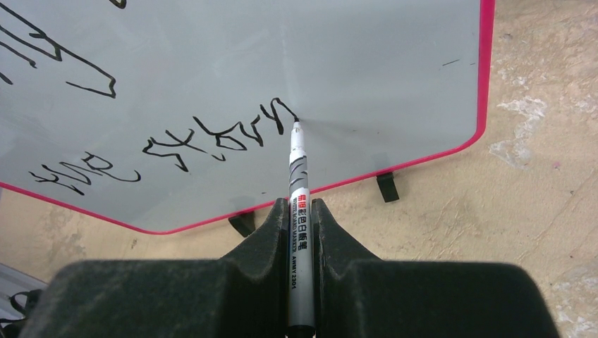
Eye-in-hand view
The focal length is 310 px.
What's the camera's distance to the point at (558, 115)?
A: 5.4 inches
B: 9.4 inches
B
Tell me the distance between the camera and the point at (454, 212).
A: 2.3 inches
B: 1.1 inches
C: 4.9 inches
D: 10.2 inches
D
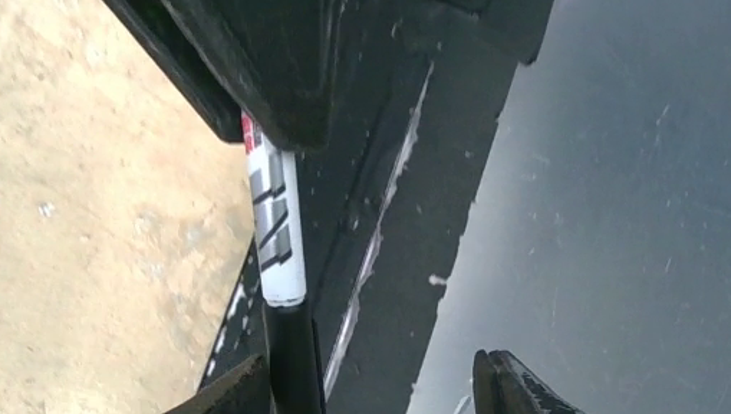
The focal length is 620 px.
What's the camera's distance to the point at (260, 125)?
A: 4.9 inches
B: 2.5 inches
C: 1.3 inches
A
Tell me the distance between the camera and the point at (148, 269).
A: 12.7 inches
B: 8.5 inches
A
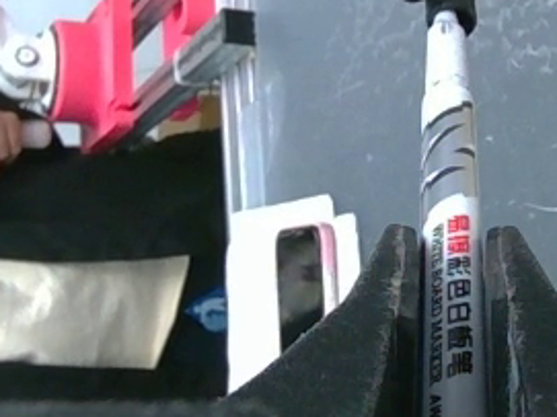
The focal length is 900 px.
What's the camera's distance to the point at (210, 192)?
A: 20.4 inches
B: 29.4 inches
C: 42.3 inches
C
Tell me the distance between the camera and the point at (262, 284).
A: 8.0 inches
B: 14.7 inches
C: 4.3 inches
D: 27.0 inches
D
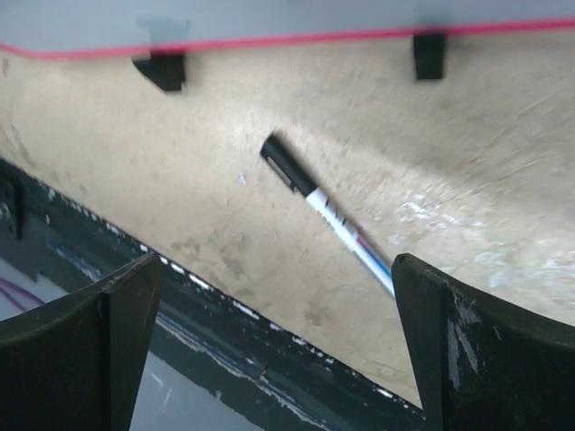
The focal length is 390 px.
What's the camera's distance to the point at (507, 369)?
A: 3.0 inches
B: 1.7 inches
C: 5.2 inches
A
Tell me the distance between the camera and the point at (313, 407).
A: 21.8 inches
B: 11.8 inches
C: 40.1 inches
B
